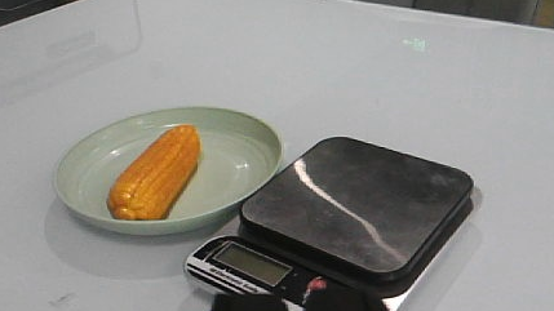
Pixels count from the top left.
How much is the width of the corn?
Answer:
4.5 centimeters.
